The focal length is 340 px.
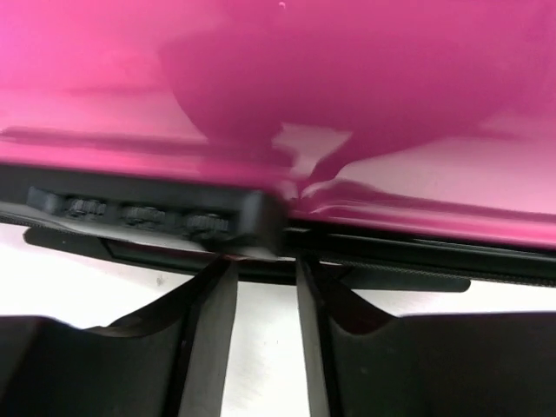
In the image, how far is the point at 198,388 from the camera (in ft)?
0.25

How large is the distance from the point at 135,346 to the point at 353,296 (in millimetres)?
61

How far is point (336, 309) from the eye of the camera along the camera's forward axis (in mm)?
81

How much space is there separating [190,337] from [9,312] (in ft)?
0.94

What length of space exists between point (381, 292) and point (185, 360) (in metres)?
0.19

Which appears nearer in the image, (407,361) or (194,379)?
(407,361)

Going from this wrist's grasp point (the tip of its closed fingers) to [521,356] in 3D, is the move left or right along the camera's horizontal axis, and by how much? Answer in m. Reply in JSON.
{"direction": "right", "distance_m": 0.027}

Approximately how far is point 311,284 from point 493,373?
0.235 feet

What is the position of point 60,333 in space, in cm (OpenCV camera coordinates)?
(-2.3, 1.3, 3.6)

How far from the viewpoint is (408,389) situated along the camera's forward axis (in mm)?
30

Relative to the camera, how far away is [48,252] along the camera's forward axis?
0.27 meters

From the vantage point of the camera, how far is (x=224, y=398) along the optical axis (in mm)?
237

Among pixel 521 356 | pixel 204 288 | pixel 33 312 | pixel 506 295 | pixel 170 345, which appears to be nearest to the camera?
pixel 521 356

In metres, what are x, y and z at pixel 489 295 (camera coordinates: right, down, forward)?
(0.136, 0.055, 0.220)

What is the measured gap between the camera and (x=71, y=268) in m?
0.27

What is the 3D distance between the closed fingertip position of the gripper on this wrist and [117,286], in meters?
0.17

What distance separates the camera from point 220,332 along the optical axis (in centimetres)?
10.1

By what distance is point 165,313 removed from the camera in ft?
0.26

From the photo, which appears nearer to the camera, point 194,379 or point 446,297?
point 194,379

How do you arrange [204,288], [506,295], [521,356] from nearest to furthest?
[521,356], [204,288], [506,295]

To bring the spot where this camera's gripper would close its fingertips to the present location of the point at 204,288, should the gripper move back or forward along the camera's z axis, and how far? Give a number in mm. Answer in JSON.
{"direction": "back", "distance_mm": 52}

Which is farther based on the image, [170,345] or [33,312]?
[33,312]

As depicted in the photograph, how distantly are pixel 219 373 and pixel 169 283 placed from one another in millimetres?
167

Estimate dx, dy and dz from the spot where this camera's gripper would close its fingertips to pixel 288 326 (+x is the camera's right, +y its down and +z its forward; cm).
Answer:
(1.2, 6.0, 8.7)

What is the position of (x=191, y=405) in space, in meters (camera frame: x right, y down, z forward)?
(-0.019, 0.042, 0.074)

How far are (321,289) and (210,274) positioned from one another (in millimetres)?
37

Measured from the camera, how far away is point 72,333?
3.8 cm
